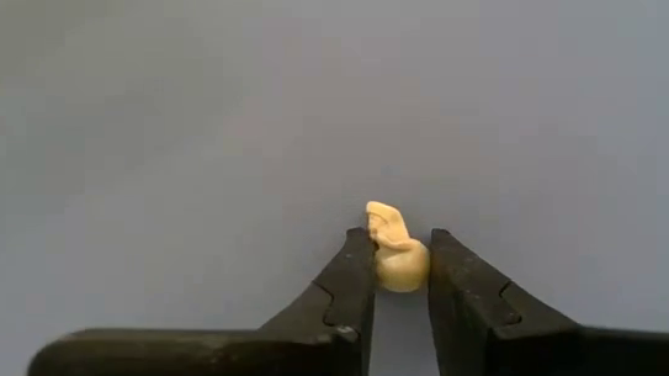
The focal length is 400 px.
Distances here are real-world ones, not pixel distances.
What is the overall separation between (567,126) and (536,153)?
0.014 metres

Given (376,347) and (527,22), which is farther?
(527,22)

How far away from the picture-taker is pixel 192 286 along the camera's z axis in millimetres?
110

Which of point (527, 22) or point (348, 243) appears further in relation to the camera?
point (527, 22)

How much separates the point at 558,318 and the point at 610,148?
0.082 m

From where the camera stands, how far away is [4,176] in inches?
4.61

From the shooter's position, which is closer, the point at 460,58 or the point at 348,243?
the point at 348,243

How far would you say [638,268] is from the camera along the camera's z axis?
111 millimetres

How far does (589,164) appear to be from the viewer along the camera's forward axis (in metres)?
0.117

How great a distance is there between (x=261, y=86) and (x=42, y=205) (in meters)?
0.071

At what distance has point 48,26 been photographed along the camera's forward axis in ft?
0.418

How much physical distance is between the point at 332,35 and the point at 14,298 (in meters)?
0.118

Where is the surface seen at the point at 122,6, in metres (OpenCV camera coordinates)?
(-0.069, -0.059, 0.129)

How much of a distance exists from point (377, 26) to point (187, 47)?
61 millimetres

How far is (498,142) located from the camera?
0.119 meters

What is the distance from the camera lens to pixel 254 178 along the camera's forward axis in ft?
0.383

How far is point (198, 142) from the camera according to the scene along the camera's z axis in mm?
119

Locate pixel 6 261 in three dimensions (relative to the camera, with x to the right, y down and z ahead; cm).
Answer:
(-9.1, 2.0, 11.2)

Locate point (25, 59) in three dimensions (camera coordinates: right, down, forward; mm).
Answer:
(-96, -40, 125)

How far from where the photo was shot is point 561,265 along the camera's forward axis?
111mm
